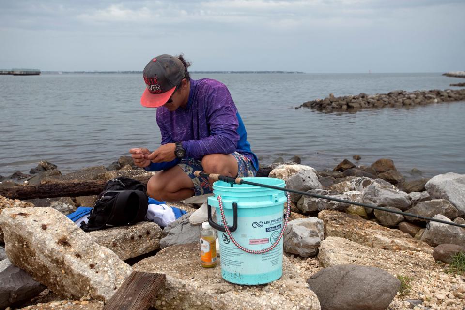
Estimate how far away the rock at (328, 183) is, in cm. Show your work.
Edges: (319, 181), (335, 181)
Physical size ≈ 31.4 cm
Size in pixels = 335 − 319 = 16 px
Focal length ≈ 430 px
Depth = focal length × physical size / size in pixels = 430 × 31.4 / 16 = 843.9 cm
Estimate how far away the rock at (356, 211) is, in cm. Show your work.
Edges: (345, 209), (368, 215)
Physical size ≈ 30.1 cm
Size in pixels = √((368 − 345)² + (215 − 209)²) = 24 px
Depth = focal length × physical size / size in pixels = 430 × 30.1 / 24 = 539.3 cm
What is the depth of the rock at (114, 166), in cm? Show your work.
Edges: (106, 167), (121, 167)
Physical size ≈ 36.1 cm
Size in pixels = 121 − 106 = 15 px
Depth = focal length × physical size / size in pixels = 430 × 36.1 / 15 = 1034.9 cm
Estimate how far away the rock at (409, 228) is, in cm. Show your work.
Edges: (398, 223), (418, 233)
Physical size ≈ 26.0 cm
Size in pixels = √((418 − 398)² + (233 − 223)²) = 22 px
Depth = focal length × physical size / size in pixels = 430 × 26.0 / 22 = 508.2 cm
